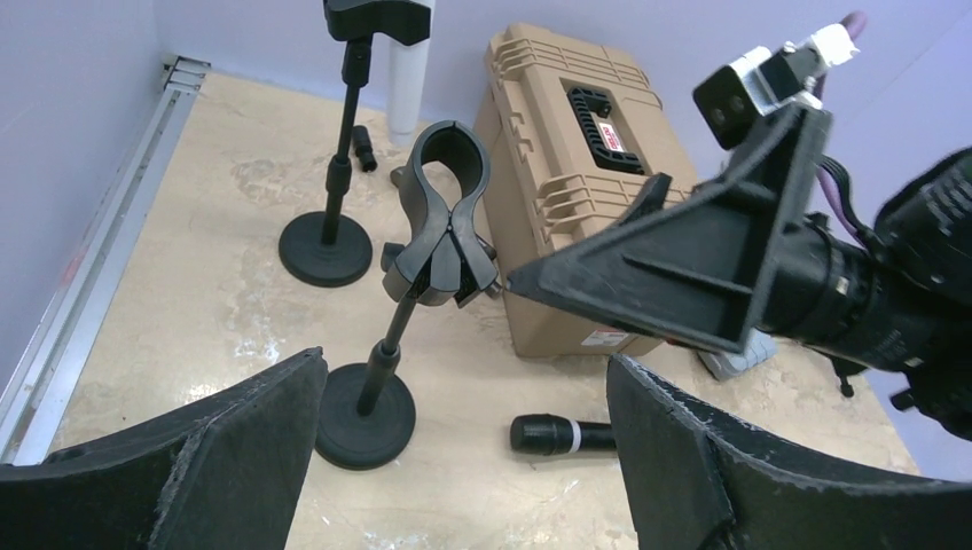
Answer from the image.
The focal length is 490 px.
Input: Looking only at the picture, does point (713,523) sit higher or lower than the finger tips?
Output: Point (713,523) is lower in the picture.
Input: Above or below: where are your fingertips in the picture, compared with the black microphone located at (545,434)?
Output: In the picture, the fingertips are above the black microphone located at (545,434).
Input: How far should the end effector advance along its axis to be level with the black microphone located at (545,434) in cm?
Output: 14.5 centimeters more.
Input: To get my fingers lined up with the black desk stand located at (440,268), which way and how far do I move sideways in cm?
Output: Roughly 1.8 centimeters to the left for the black desk stand located at (440,268).
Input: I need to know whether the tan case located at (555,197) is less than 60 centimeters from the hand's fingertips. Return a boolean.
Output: True
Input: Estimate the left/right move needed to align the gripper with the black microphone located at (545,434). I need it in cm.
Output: Approximately 6.3 centimeters to the right.
